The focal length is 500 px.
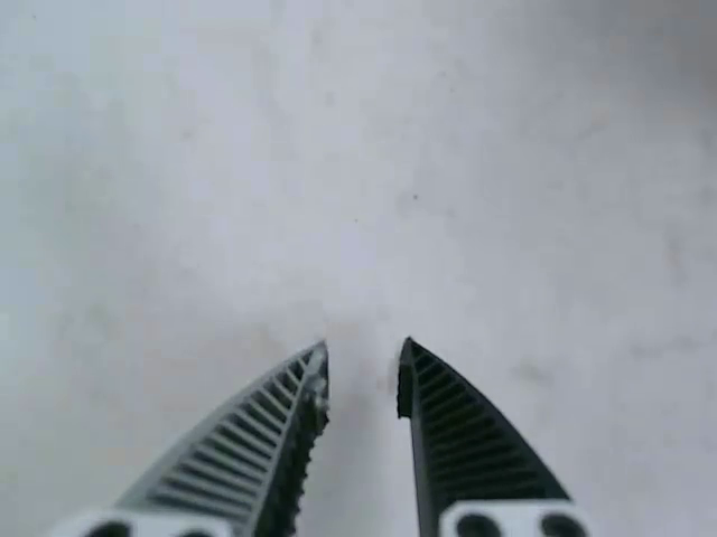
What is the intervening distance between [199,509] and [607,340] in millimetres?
117

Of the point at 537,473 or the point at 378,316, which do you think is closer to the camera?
the point at 537,473

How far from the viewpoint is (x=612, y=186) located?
14.8 cm

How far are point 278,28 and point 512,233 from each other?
101 mm

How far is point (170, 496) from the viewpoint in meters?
0.081

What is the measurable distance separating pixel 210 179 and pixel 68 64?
0.227ft

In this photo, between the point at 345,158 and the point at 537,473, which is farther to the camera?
the point at 345,158

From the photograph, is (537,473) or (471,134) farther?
(471,134)

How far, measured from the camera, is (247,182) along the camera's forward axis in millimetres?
164

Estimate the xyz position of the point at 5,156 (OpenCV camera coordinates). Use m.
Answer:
(-0.124, -0.040, 0.177)

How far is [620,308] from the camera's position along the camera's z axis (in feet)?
0.476

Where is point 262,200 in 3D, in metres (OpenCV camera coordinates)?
(-0.031, -0.022, 0.162)

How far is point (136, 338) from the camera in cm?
16.3

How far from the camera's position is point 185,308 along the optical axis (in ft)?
0.530

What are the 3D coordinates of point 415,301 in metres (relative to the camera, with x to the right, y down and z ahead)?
(0.017, 0.009, 0.152)

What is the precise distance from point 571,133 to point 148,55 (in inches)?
5.56

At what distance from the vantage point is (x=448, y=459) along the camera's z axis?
0.091 m

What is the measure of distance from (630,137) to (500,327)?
0.221 feet

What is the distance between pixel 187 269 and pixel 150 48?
78 mm

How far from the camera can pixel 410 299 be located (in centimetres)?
15.3

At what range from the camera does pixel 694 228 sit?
5.68 inches
